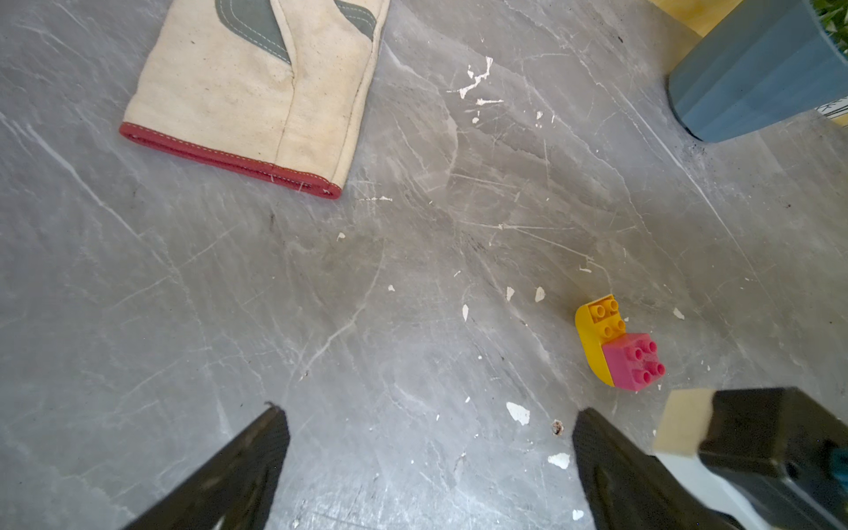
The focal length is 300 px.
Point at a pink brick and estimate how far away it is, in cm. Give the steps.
Pixel: (637, 369)
Opposite edges: (610, 370), (656, 352)
Apparent span = √((656 - 610)² + (370 - 352)²) = 49 px
Real span ≈ 3.6 cm
Distance = focal length · real span / apparent span = 300 · 3.6 / 49 = 22.0 cm
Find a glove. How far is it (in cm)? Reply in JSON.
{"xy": [248, 100], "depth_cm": 19.8}
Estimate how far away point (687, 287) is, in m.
0.314
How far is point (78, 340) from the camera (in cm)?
15.6
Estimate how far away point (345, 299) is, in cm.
20.3
